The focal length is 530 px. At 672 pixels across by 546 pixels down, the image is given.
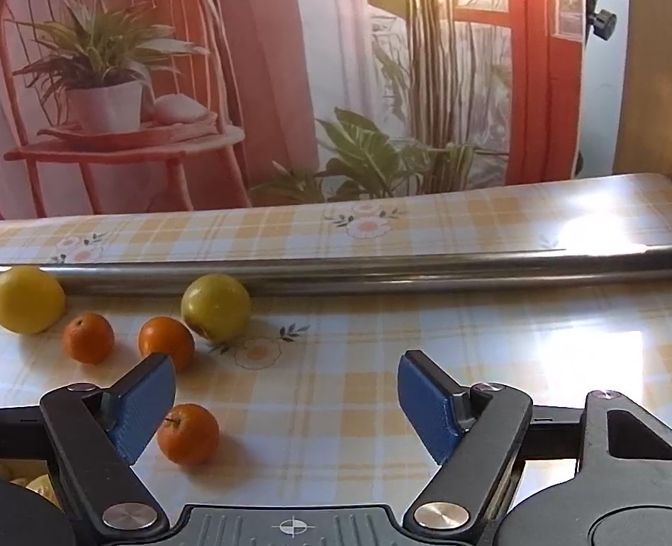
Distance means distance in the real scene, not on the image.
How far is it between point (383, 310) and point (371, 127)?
1.427 ft

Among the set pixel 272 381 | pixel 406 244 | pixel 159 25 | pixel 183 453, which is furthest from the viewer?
pixel 159 25

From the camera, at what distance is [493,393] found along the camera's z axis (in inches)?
3.81

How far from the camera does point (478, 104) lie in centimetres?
68.2

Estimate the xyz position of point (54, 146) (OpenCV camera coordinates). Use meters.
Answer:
(-0.487, -0.216, 0.812)

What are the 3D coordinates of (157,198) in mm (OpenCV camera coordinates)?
(-298, -124, 849)

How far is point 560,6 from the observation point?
0.586 metres

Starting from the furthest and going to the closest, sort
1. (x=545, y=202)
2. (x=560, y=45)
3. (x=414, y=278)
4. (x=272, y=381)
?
1. (x=560, y=45)
2. (x=545, y=202)
3. (x=414, y=278)
4. (x=272, y=381)

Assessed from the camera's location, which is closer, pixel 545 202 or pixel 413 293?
pixel 413 293

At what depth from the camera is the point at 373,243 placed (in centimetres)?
44.0

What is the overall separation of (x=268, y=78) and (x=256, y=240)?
0.355 metres

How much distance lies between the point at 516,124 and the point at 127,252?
0.530m

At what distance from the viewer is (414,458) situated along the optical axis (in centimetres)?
27.4

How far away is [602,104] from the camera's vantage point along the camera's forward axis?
706 millimetres

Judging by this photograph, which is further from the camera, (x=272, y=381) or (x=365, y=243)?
(x=365, y=243)

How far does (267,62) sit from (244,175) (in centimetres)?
18.9

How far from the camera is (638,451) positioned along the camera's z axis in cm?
7.5

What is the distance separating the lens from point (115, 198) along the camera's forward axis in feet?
2.833

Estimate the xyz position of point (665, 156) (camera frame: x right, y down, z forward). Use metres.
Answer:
(0.372, -0.122, 0.502)

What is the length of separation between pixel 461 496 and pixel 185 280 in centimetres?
34.6

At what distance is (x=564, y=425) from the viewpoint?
0.290ft

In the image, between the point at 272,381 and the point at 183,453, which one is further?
the point at 272,381

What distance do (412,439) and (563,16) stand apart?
0.583 m
